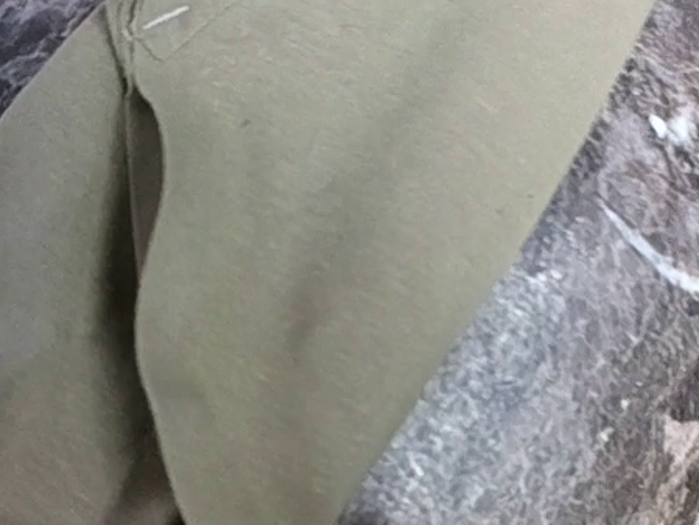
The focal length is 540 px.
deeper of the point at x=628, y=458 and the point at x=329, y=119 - the point at x=628, y=458
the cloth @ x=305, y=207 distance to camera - 0.08 m
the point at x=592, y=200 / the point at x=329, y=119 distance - 0.06 m
